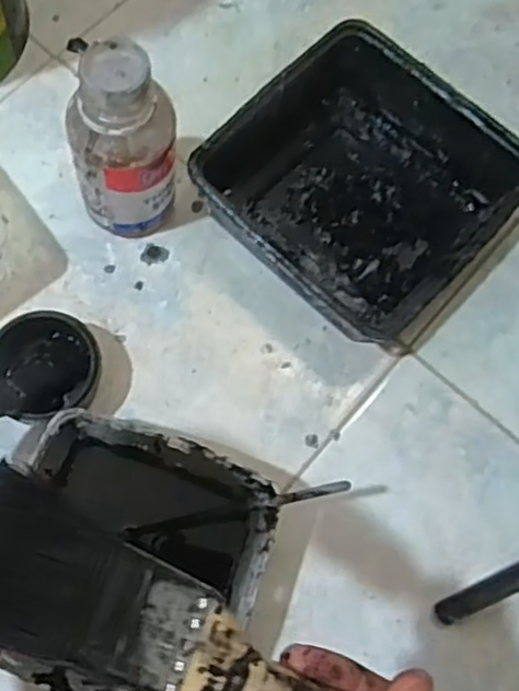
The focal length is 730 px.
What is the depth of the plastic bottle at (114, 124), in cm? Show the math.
Edges: (120, 35), (120, 237)
Actual span ≈ 14.4 cm
Apparent span = 237 − 35 = 202 px
Depth = focal length × actual span ÷ apparent span = 730 × 14.4 ÷ 202 = 52.0 cm
